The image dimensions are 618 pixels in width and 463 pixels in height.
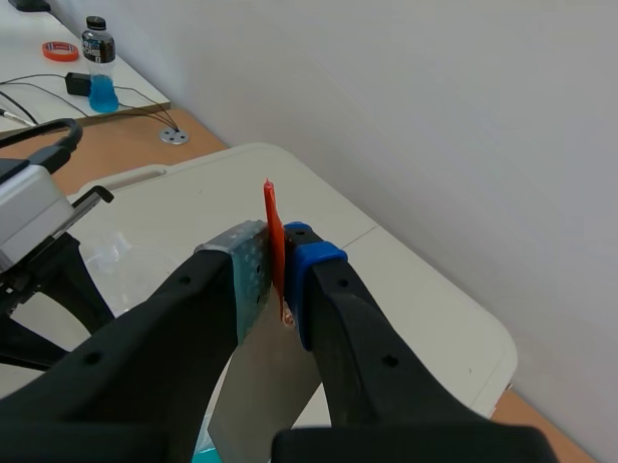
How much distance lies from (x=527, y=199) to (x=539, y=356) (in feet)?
0.977

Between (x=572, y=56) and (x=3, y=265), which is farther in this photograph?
(x=572, y=56)

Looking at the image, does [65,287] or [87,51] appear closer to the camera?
[65,287]

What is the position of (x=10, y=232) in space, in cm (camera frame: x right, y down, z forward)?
(-12.2, 0.0, 16.0)

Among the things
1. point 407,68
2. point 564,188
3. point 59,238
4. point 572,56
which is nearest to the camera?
point 59,238

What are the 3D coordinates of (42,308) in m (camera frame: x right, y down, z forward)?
(-0.275, 0.079, 0.405)

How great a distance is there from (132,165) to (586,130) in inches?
34.58

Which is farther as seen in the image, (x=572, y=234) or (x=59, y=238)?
(x=572, y=234)

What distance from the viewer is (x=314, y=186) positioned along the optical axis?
671 mm

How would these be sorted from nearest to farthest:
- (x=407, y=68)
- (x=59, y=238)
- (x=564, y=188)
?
(x=59, y=238) < (x=564, y=188) < (x=407, y=68)

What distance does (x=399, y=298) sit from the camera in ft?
1.789

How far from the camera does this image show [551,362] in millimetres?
685

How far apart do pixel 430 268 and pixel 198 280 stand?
1.830 feet

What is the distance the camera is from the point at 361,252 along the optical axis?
590 millimetres

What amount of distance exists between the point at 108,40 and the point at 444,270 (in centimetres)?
90.3

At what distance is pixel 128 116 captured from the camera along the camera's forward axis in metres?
1.038

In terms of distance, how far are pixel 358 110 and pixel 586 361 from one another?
1.929 ft

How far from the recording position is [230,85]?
3.159 ft

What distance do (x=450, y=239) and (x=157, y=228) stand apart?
50.6cm

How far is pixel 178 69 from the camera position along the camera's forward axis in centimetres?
107.8

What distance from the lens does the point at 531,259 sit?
0.636m

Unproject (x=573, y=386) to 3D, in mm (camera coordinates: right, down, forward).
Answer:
(462, 271, 674)

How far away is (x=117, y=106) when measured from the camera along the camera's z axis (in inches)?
40.70
